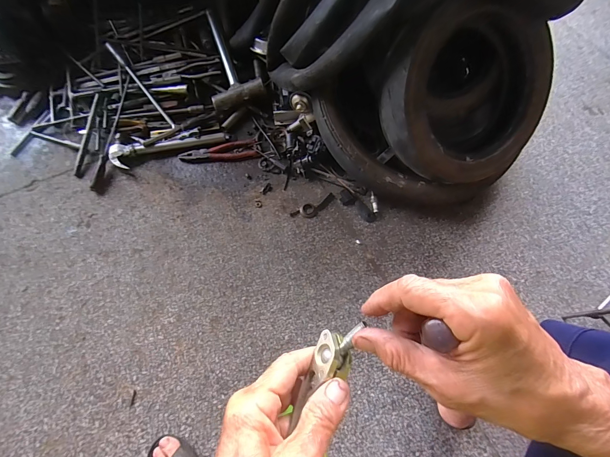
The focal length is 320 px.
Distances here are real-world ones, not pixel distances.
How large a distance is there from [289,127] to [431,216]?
0.438 meters

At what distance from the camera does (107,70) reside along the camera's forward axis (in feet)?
3.069

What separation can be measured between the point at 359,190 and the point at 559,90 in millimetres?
778

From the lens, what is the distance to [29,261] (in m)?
0.708

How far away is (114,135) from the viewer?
33.15 inches

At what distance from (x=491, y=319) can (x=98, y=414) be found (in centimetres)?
70.3

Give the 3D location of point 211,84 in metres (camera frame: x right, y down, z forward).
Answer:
(-0.271, -0.415, 0.928)

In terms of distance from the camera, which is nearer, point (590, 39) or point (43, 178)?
point (43, 178)

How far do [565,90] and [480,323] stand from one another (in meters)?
1.243

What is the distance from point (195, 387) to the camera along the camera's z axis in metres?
0.613

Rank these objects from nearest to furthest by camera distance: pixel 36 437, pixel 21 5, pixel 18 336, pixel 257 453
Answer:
pixel 257 453 → pixel 36 437 → pixel 18 336 → pixel 21 5

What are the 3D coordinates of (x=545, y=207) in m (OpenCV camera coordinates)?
(0.620, -0.055, 0.826)

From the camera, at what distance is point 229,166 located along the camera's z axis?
2.732 feet

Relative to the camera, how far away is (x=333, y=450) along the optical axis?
0.580m

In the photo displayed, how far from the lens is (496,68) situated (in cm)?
73.6

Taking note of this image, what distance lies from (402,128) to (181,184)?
53.8 centimetres

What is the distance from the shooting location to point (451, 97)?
77.2cm

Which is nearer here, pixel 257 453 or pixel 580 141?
pixel 257 453

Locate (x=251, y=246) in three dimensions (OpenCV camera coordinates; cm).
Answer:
(-12.4, 4.2, 73.9)

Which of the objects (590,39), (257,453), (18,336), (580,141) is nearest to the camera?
(257,453)

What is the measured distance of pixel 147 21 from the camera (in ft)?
3.099

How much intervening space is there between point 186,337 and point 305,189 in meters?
0.432

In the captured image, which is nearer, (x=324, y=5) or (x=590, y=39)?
(x=324, y=5)
